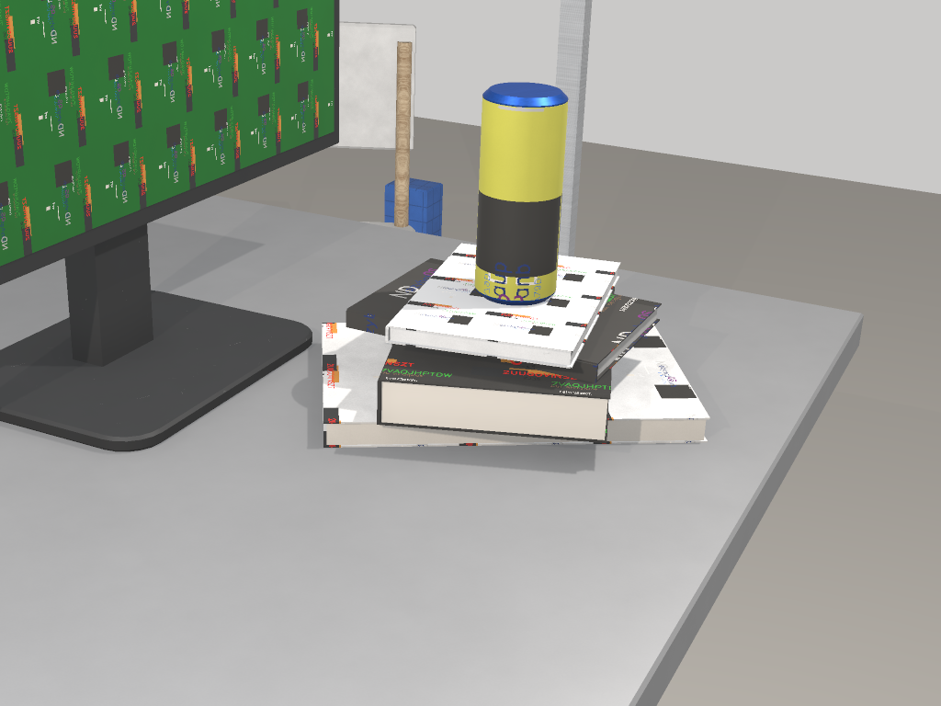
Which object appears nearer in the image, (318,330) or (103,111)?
(103,111)

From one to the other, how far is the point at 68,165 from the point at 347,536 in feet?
0.95

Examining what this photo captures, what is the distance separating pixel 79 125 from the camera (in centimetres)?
84.8

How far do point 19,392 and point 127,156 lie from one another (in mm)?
165

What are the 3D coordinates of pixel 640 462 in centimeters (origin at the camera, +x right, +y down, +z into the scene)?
(10.4, 6.7, 85.4)

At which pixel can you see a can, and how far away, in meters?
(520, 192), 0.861 meters

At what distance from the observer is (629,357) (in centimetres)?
96.2

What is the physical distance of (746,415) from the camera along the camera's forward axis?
0.92 metres

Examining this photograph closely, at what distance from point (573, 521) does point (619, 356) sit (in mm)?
140

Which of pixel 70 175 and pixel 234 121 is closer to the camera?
pixel 70 175

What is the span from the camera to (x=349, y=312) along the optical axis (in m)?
0.91

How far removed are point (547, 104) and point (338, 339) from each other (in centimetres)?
23.5

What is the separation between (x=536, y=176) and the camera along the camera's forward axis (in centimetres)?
85.8

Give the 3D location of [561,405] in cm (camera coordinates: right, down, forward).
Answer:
(5.4, 3.2, 83.4)

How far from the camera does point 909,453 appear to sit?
2950mm

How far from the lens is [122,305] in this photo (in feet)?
3.08

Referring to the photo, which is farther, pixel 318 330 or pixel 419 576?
pixel 318 330

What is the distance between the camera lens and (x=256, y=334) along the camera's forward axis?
3.263 feet
